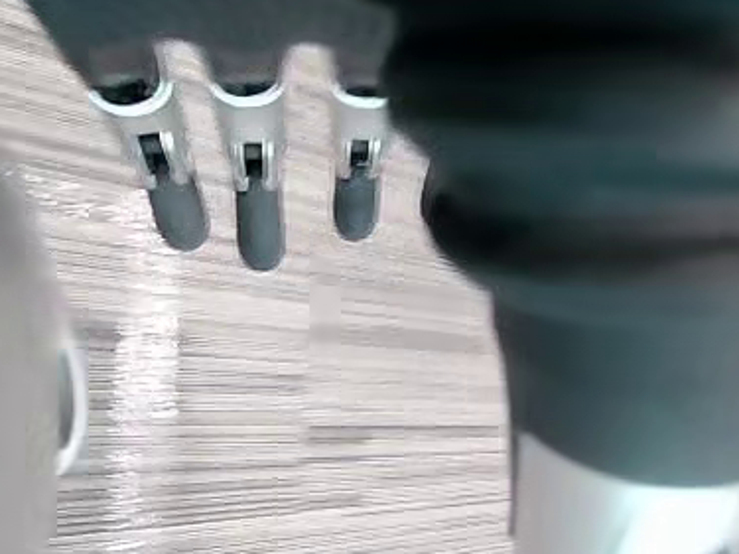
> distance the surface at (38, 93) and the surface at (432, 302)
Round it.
About 20 in.
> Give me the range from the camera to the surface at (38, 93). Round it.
About 21 in.
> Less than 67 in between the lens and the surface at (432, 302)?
Yes.
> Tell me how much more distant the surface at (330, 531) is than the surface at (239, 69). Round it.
About 22 in.
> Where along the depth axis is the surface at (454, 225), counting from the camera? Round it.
About 3 in.
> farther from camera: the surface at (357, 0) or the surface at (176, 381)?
The surface at (176, 381).
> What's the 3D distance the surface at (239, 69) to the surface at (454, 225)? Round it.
About 2 in.
